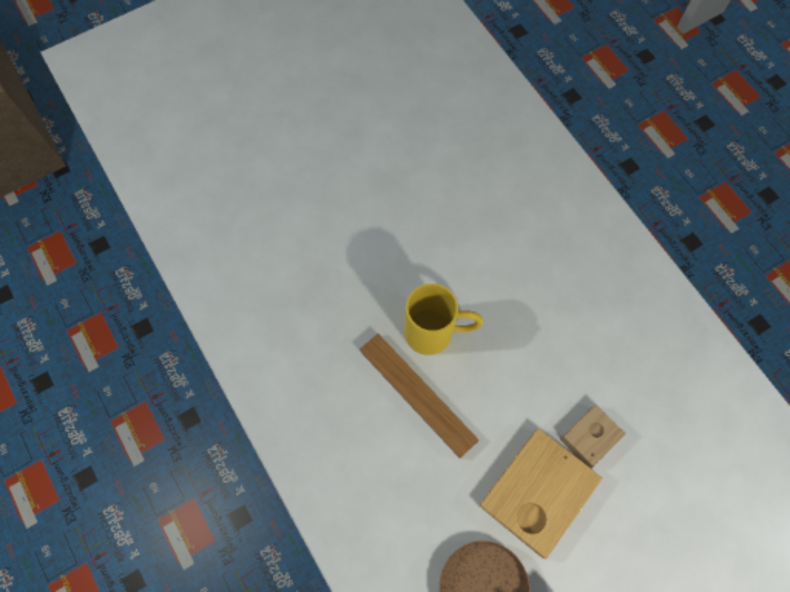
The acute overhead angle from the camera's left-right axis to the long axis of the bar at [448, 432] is 48 deg.
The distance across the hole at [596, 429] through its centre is 0.8 in.
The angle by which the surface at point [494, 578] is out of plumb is 90 deg.
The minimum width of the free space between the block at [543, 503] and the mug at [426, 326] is 5.9 in.
